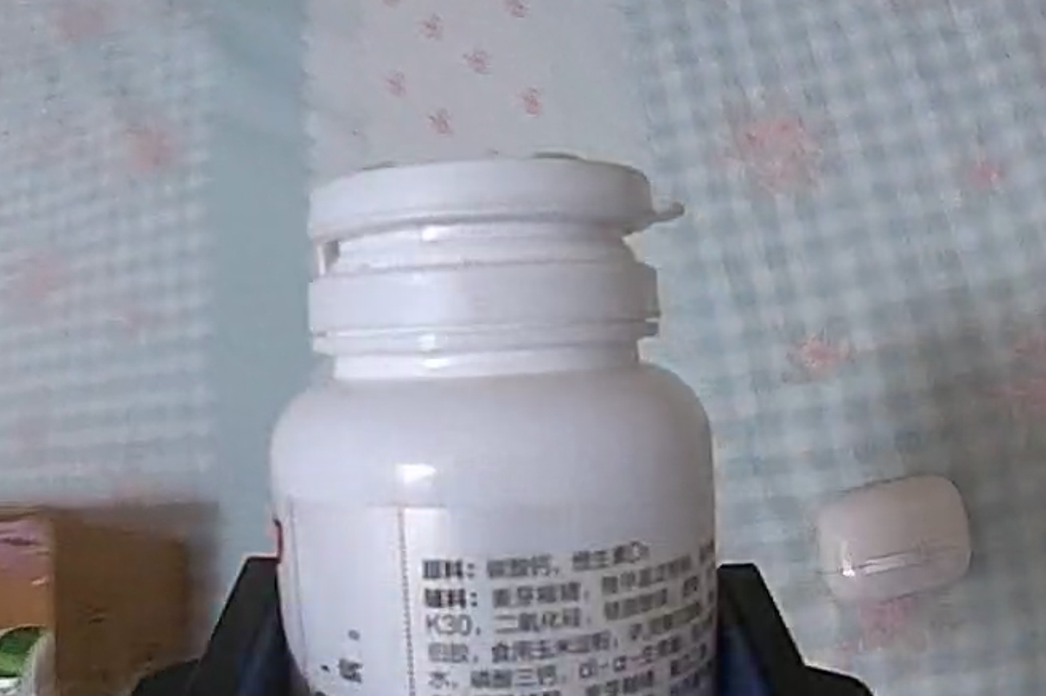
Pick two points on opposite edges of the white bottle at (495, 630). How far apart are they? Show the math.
Physical size ~ 4.3 cm
Edges: (289, 643), (715, 618)
Size in the image = sqrt((715 - 289)**2 + (643 - 618)**2) = 427 px
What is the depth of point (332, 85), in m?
0.49
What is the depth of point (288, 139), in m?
0.48
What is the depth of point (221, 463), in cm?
44.6
